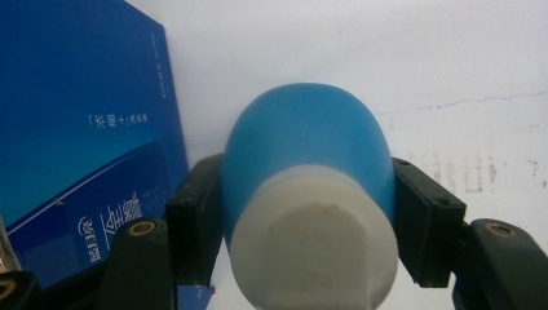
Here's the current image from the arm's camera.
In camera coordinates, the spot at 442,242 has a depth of 7.4 centimetres.
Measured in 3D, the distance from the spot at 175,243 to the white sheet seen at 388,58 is 23.9 centimetres.
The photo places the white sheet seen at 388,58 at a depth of 24.5 centimetres.
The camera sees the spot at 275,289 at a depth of 6.4 centimetres.
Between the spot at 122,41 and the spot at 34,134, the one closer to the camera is the spot at 34,134.
